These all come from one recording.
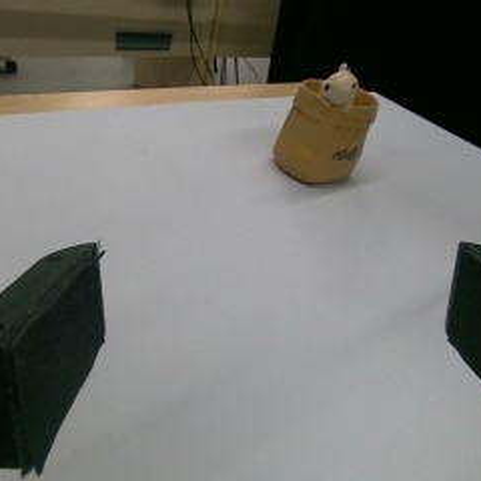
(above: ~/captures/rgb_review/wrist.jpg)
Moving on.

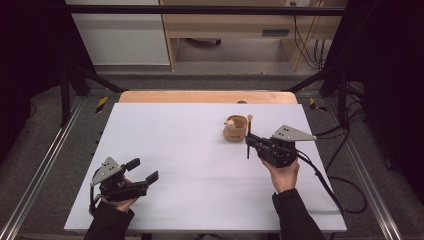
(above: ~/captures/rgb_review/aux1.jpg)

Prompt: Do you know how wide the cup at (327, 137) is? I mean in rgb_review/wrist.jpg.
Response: 7.0 cm

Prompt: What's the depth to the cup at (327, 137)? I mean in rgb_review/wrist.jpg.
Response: 37.6 cm

